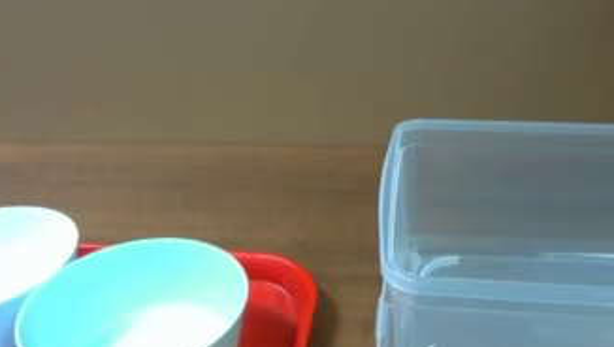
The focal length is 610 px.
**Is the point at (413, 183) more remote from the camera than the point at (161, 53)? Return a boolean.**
false

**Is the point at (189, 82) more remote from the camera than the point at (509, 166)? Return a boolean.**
true

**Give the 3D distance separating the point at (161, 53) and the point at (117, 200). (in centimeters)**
about 15.5 centimeters

